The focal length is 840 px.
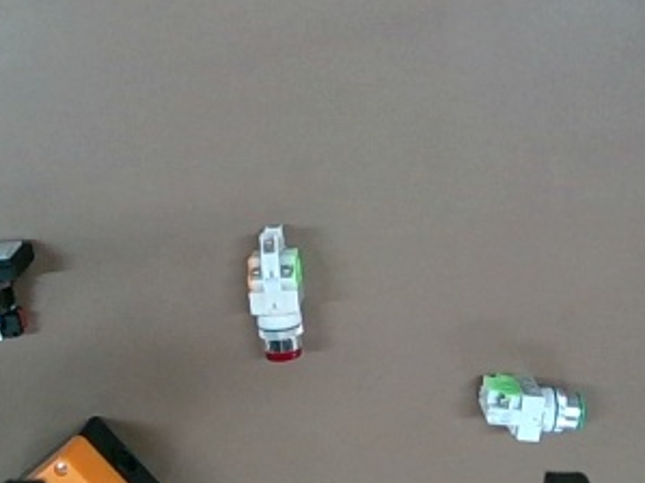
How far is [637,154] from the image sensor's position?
0.529m

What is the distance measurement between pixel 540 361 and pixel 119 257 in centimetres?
28.8

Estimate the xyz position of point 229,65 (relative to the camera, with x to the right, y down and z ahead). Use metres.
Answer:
(-0.059, -0.112, 0.527)

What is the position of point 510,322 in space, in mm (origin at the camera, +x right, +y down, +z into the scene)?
(125, 53, 557)

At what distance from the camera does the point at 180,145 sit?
0.539 metres

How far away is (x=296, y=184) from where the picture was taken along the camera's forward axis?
1.779 ft

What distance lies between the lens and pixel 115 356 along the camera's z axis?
57.3 cm

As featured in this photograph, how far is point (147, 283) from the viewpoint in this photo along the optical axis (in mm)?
561

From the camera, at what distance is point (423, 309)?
1.829ft

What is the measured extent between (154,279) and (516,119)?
0.258 meters

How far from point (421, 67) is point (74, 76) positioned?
8.71 inches

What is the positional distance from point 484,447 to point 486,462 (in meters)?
0.011

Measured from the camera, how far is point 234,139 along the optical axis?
0.537 metres

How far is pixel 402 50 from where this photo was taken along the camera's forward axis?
52.1 cm

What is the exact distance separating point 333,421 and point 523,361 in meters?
0.134

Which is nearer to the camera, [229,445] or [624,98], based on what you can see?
[624,98]

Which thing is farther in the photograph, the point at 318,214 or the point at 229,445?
the point at 229,445

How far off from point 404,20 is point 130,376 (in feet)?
0.976

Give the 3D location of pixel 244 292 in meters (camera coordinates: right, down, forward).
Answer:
(-0.051, 0.033, 0.559)

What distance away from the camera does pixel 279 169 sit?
21.27 inches

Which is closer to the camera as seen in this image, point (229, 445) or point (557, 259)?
point (557, 259)
